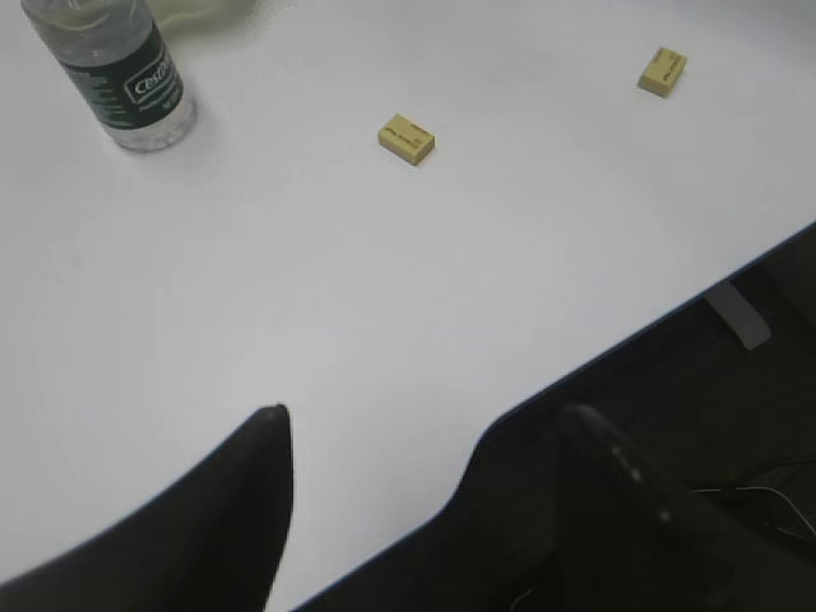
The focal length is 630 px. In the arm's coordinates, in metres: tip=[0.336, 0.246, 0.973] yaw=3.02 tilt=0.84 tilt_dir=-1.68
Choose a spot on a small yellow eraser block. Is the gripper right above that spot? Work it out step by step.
Small yellow eraser block: pixel (403, 137)
Where the gripper would land: (417, 590)
Offset right in the image ≈ -0.010 m
Offset up in the image ≈ 0.244 m
Image right, in the arm's axes = (cos(yaw), sin(yaw)) = (cos(3.02), sin(3.02)) = (-0.993, 0.121)
Image up, in the arm's axes = (-sin(yaw), cos(yaw)) = (-0.121, -0.993)
Move = offset right × image right + offset up × image up = -0.010 × (-0.993, 0.121) + 0.244 × (-0.121, -0.993) = (-0.020, -0.244) m
Target = tip + move = (0.336, 0.246) + (-0.020, -0.244) = (0.316, 0.002) m
Distance to move = √((-0.020)² + (-0.244)²) = 0.245 m
Lined up (within 0.02 m)? 0.245 ≥ 0.02, so no
